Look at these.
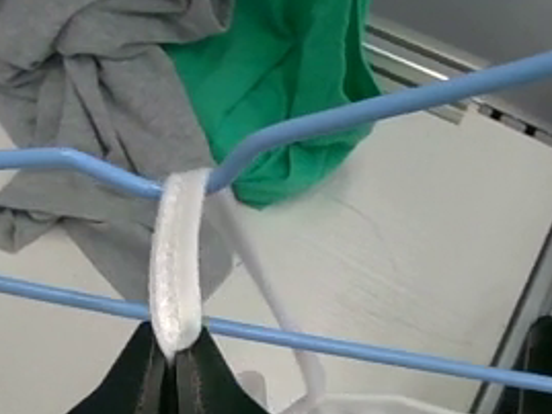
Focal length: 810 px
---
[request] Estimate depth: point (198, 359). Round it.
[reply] 0.12 m.
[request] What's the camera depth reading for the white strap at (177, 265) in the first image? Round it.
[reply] 0.14 m.
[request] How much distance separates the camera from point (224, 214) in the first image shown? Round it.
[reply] 0.58 m.
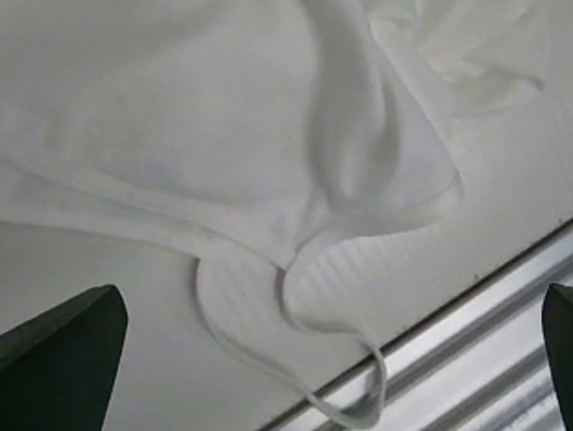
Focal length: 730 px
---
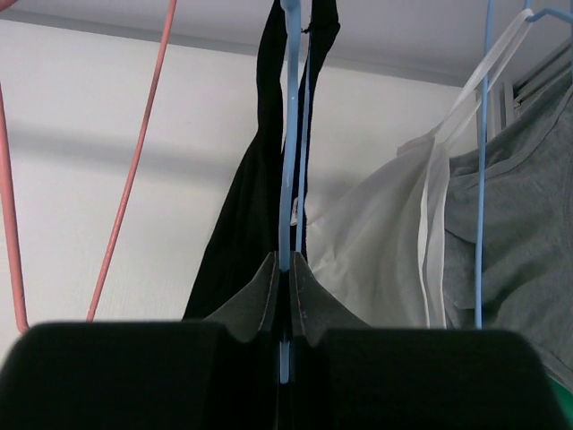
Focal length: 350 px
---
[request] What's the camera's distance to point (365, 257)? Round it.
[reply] 0.47 m.
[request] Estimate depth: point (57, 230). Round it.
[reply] 0.51 m.
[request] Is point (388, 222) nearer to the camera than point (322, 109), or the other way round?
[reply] Point (388, 222).
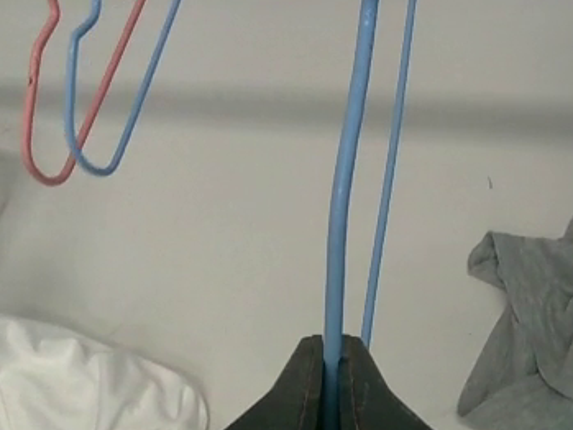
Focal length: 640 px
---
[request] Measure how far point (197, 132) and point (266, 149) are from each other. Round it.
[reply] 0.09 m.
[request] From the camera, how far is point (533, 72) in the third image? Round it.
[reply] 0.58 m.
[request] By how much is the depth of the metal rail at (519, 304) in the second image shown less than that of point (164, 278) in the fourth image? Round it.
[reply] 0.30 m.
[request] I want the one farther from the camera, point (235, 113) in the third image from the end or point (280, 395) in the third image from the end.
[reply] Point (280, 395) in the third image from the end.
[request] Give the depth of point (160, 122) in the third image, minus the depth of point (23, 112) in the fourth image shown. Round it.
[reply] -0.23 m.
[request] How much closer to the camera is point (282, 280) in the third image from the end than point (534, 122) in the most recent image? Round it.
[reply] 0.31 m.
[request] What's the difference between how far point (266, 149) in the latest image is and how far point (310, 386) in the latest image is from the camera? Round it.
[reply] 0.55 m.
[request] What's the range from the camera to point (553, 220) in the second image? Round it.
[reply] 0.31 m.
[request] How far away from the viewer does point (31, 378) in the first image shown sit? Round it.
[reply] 0.51 m.
